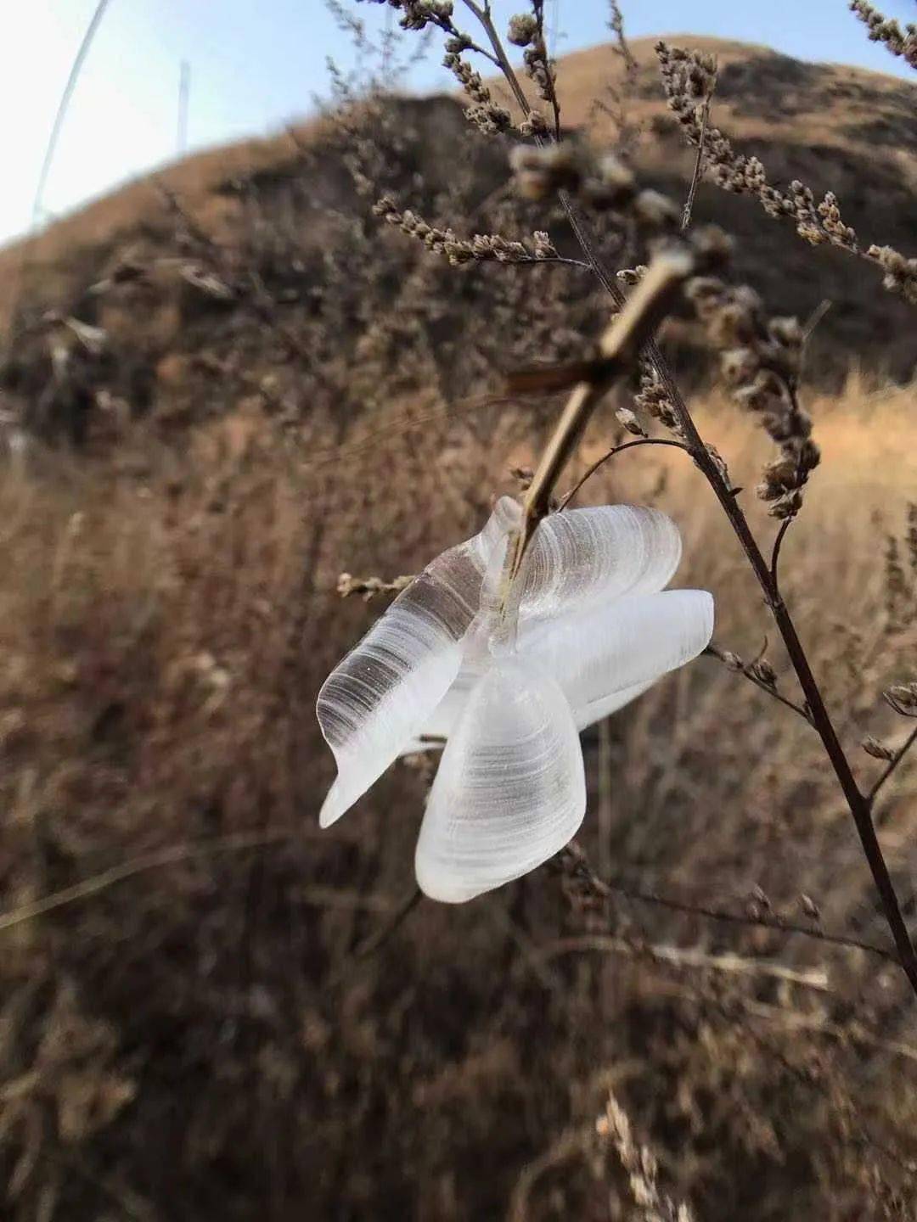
Is the translucent ice petal at (405, 664) more than 8 centimeters from where the picture was taken? Return a boolean.
true

How distant is the dried flower cluster at (466, 244) from the curled ice ribbon at (511, 683)? Tell me briefly.
Estimated: 7.6 centimeters.

Work out how far the curled ice ribbon is from the camera's viewpoint. Tell me briefly.
Estimated at 18.0 centimeters.

How far is point (489, 549) from me, looking through this camera? Tell me briefly.
About 18.3 centimeters from the camera.

Q: distance between the translucent ice petal at (405, 664) and point (472, 873)? Tell me briefly.
2.8 centimeters or so.

